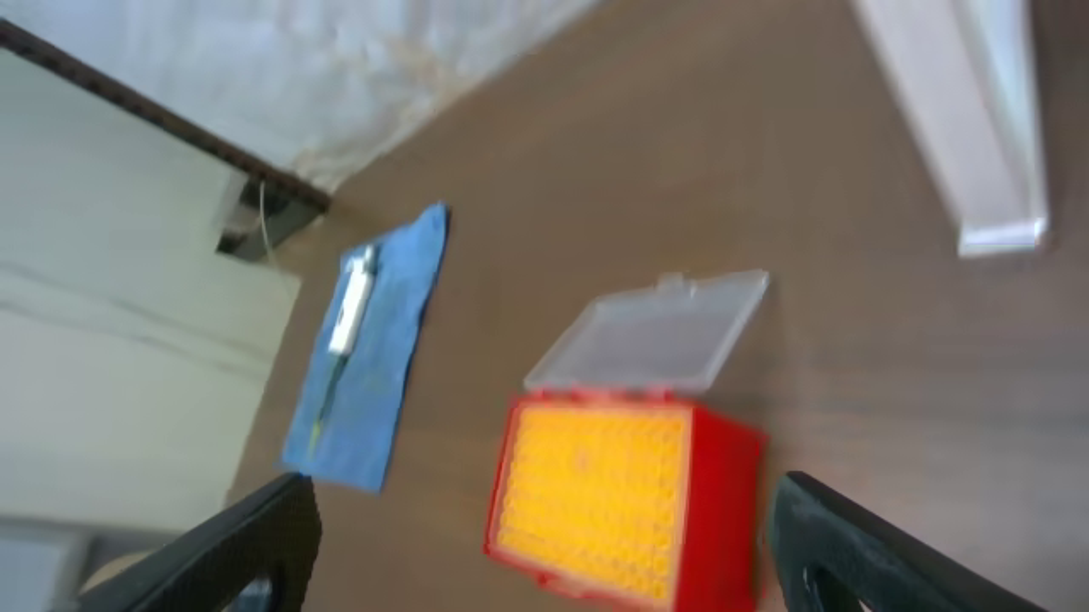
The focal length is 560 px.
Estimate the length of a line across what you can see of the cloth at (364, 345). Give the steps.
Physical size: about 30.8 cm
Endpoints: (329, 479), (394, 231)
Apparent size = sqrt((394 - 329)^2 + (479 - 231)^2) = 256 px
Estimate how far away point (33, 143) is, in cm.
139.5
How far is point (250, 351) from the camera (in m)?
1.686
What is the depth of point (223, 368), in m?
1.630
